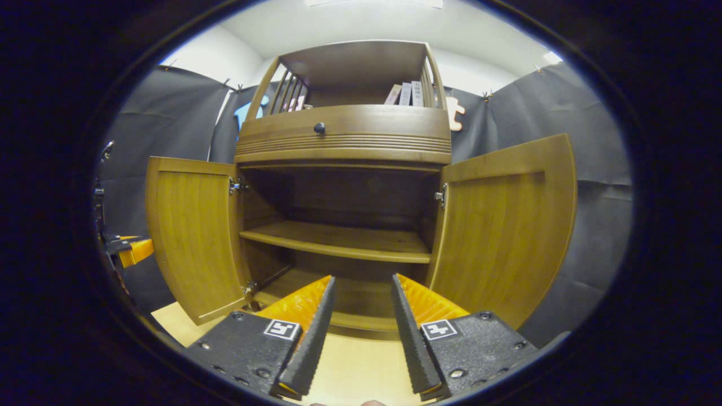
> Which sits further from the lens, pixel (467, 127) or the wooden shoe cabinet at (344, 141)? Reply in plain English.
The farther one is pixel (467, 127).
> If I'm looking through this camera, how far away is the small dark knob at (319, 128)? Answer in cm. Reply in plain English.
It's roughly 33.4cm from the lens.
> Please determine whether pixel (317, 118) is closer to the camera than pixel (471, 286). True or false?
false
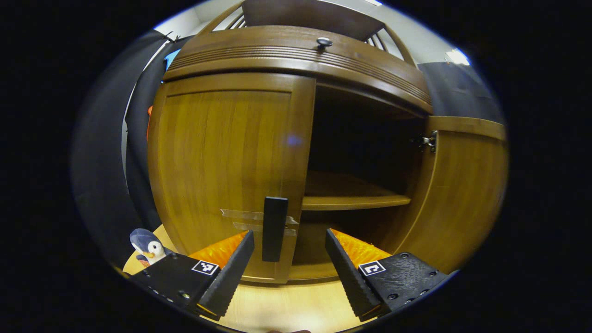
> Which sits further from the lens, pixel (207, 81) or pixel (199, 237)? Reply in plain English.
The farther one is pixel (199, 237).
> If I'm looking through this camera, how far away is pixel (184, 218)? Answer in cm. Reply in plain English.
It's roughly 20.0cm from the lens.
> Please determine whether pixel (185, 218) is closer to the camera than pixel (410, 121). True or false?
true
